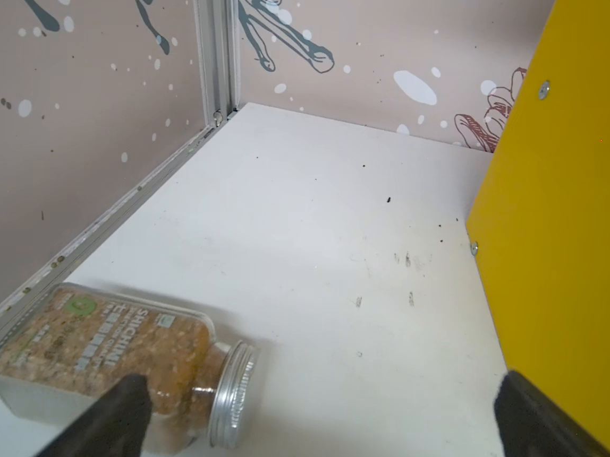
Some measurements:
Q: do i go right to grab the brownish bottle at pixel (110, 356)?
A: Nope.
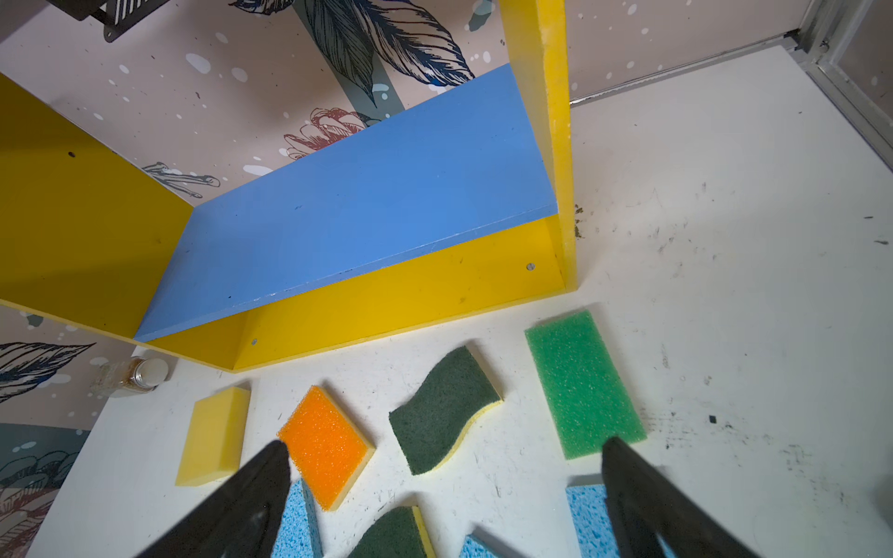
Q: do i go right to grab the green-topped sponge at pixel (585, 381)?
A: Yep.
